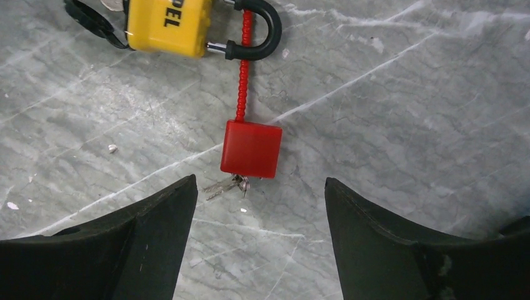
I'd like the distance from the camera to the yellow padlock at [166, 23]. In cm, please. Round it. 14 cm.
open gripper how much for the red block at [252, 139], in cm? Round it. 3 cm.
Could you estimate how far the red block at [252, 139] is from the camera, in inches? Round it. 6 in.
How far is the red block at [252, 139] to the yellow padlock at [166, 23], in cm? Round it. 7 cm.
